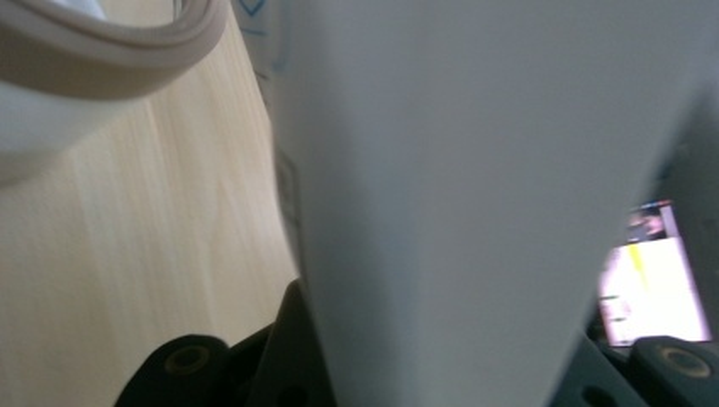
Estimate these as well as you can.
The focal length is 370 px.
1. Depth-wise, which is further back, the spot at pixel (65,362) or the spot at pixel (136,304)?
The spot at pixel (136,304)
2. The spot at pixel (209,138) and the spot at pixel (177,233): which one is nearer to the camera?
The spot at pixel (177,233)
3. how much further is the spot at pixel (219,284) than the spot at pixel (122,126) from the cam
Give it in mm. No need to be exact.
24 millimeters
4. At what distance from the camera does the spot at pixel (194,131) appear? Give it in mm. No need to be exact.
192 millimeters
